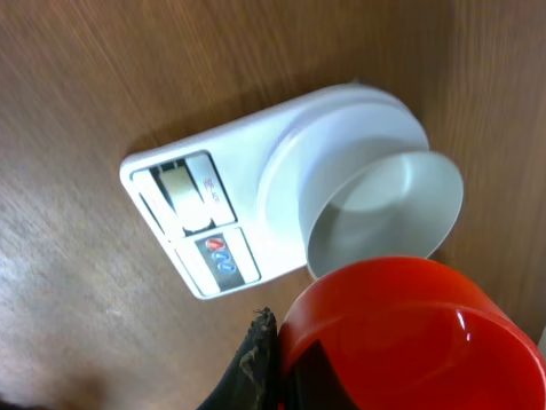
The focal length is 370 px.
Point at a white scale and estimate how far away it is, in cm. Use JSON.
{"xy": [216, 187], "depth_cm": 26.4}
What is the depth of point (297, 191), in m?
0.27
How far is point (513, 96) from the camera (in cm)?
34.6
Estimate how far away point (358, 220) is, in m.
0.30
